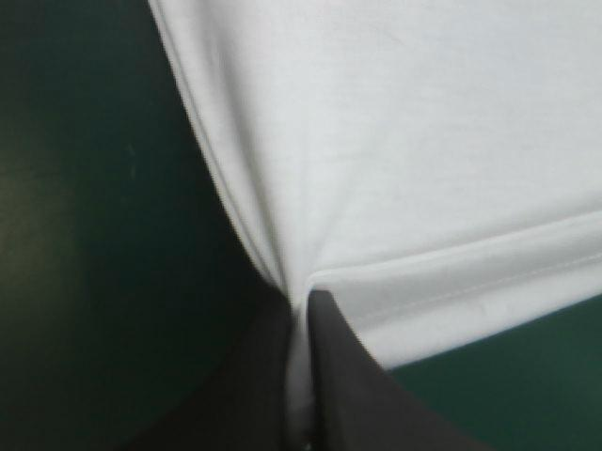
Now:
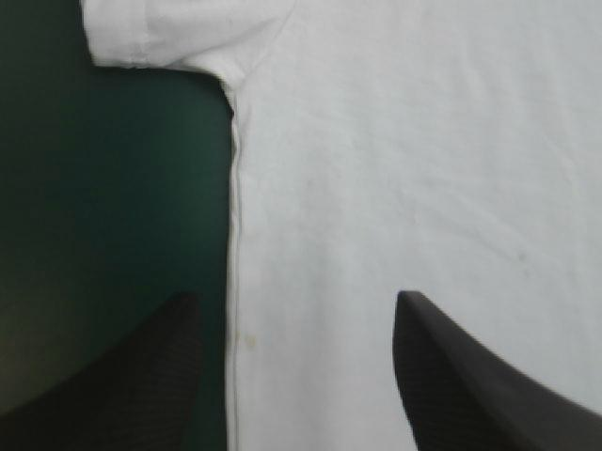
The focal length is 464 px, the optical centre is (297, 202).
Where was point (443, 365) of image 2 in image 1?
on the gripper
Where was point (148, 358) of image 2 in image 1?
on the gripper
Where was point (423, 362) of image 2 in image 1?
on the gripper
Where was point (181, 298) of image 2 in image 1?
on the gripper
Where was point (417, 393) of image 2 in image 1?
on the gripper
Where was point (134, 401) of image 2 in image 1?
on the gripper
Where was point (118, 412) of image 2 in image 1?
on the gripper
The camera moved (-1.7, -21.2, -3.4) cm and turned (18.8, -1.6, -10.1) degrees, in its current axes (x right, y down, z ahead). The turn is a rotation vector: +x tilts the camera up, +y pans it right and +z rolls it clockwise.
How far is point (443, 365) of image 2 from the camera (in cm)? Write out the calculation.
In image 1: it moves with the camera, so can't triangulate
Depth by eye ≈ 8.6 cm
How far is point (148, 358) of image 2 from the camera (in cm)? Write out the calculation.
In image 1: it moves with the camera, so can't triangulate
Depth by eye ≈ 8.4 cm
